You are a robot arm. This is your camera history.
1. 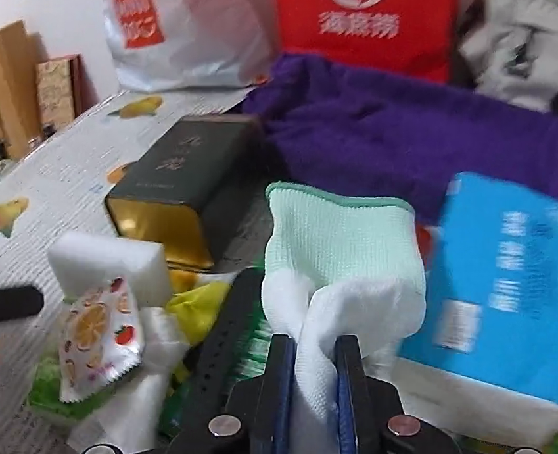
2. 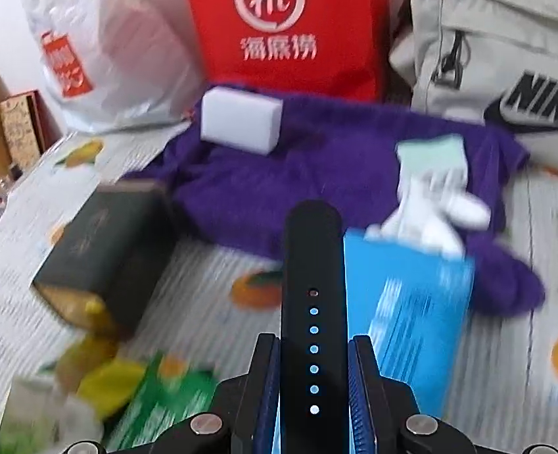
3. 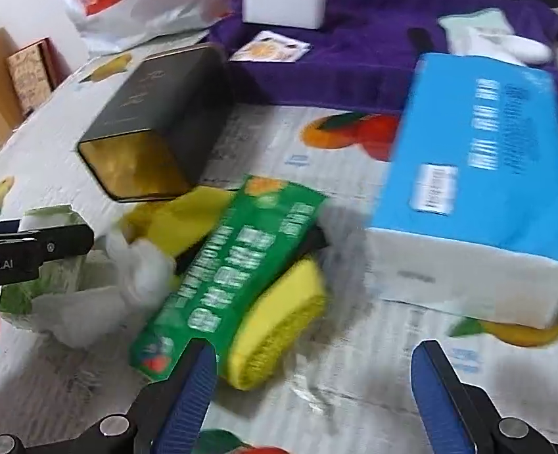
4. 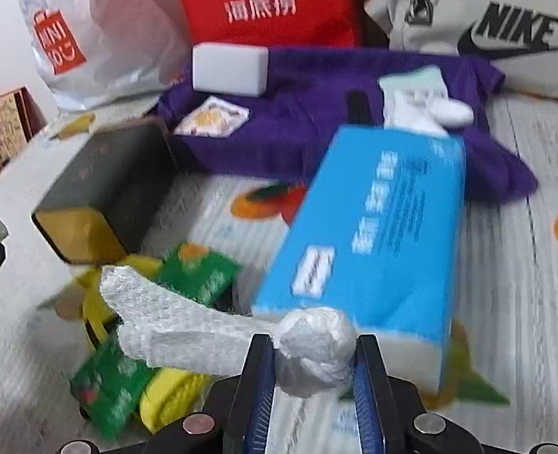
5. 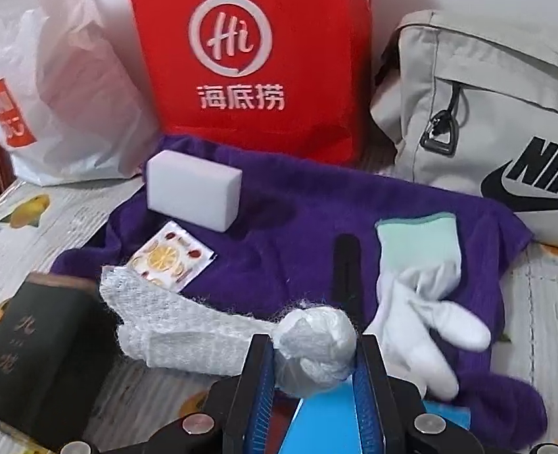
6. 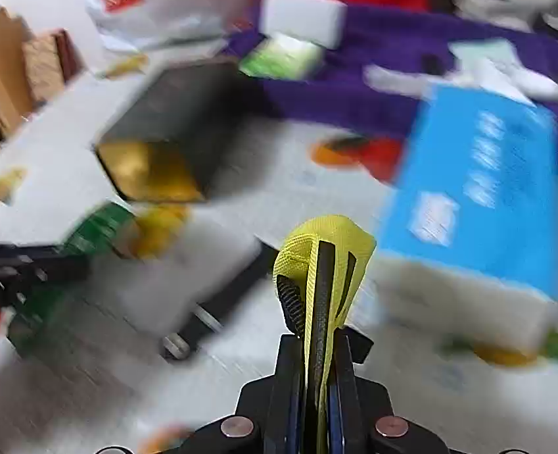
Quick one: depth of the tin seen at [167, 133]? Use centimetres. 25.6
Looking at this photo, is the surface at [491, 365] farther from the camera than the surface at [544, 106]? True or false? false
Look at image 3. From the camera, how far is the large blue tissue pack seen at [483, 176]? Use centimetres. 15.6
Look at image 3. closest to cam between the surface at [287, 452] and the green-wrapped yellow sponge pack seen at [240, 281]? surface at [287, 452]
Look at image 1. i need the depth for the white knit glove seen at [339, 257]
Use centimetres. 17.0
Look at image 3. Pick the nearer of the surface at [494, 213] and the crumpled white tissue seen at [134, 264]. surface at [494, 213]
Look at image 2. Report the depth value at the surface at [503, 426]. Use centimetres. 20.0
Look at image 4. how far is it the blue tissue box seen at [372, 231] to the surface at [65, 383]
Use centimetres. 21.9
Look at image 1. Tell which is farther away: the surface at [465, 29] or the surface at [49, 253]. surface at [465, 29]
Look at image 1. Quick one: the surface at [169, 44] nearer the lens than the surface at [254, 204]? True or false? false
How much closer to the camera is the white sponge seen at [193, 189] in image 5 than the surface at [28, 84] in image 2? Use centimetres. 45.8
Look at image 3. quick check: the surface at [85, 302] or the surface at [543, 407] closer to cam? surface at [543, 407]
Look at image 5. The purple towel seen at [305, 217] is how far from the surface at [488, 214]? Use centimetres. 16.6
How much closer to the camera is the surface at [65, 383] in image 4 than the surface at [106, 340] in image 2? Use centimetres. 7.0
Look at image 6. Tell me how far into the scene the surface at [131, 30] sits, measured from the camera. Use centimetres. 51.4
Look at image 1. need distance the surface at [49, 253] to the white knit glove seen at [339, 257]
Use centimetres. 19.5
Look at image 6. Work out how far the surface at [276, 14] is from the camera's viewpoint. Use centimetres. 39.9
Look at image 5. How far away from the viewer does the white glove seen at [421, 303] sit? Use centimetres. 24.3
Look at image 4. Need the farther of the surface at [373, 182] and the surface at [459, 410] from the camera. surface at [373, 182]
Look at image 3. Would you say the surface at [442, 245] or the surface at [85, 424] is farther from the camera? surface at [85, 424]
